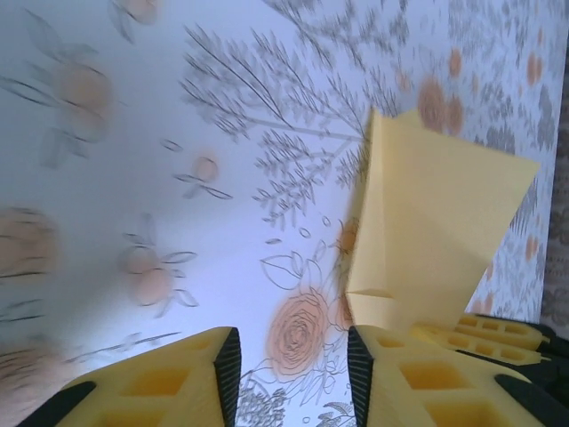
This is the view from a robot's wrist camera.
From where the camera sits, does point (221, 82) lie nearer than the paper plane at (436, 223)? (Y/N) Y
Tell me the distance between the camera and point (226, 197). [cm] Answer in a sentence. It's 12.7 cm away.
Check: point (24, 81) nearer than 4 cm to camera? (Y/N) N
